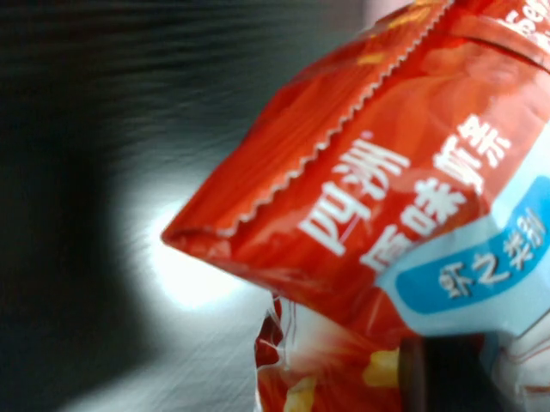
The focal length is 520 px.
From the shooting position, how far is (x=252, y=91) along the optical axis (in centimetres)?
26.3

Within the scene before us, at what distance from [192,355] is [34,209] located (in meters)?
0.109

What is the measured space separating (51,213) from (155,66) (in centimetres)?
7.0

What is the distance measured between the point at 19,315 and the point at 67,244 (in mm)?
26

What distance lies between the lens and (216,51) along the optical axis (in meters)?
0.231

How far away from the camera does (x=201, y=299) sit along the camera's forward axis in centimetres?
23.9

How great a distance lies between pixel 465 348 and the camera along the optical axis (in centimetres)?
9.1

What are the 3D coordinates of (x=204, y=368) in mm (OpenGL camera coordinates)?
(-32, -74, -247)

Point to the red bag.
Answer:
[404,197]

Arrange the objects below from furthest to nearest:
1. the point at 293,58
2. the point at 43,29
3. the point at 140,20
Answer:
1. the point at 293,58
2. the point at 140,20
3. the point at 43,29

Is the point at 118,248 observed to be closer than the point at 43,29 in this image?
No

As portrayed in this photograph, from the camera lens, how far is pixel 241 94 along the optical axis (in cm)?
25.6

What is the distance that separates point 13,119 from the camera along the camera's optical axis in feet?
0.489

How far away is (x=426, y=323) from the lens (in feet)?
0.283

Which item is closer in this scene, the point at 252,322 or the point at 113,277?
the point at 113,277

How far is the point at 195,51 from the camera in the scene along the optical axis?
218 millimetres

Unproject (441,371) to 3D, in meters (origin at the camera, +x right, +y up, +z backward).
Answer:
(0.027, -0.025, -0.084)

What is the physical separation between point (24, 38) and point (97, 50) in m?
0.027
